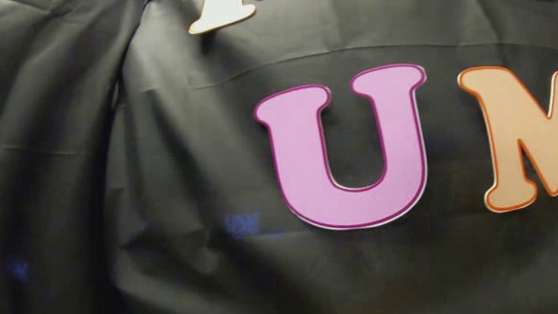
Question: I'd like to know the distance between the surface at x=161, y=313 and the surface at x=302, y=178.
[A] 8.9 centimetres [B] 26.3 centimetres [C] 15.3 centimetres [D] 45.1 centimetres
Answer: D

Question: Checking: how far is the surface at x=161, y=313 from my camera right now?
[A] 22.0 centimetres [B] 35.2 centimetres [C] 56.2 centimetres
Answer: C

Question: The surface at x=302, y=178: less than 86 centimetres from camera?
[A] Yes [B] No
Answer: A

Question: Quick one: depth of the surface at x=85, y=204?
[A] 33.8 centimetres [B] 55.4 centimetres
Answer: B

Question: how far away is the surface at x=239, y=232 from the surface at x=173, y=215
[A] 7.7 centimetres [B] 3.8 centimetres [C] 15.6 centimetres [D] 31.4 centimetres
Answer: C

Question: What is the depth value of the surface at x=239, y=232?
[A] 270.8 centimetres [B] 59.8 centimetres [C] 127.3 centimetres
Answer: B

